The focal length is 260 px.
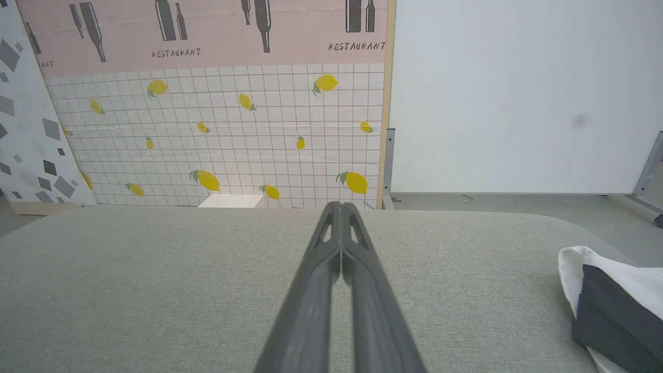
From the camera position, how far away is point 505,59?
0.90 meters

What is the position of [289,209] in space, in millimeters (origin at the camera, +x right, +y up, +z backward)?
(-78, -45, -482)

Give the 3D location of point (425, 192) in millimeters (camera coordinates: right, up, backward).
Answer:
(426, -32, -1155)

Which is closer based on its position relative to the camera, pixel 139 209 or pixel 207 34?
pixel 139 209

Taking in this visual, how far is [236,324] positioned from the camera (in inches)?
9.99

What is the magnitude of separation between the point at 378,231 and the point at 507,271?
17.3cm

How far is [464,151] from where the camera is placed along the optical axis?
1054mm

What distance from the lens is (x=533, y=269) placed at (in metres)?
0.32

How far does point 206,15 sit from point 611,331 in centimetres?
108.7

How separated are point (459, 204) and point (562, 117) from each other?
51.5cm

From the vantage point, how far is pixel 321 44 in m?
0.80

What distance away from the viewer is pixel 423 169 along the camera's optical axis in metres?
1.10

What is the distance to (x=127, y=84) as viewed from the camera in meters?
0.90

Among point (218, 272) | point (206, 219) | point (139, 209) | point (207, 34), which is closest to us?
point (218, 272)

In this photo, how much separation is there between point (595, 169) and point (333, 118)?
1.12 metres

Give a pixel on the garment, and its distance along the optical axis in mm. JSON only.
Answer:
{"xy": [616, 300], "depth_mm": 220}

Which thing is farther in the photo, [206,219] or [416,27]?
[416,27]

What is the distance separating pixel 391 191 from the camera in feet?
3.83
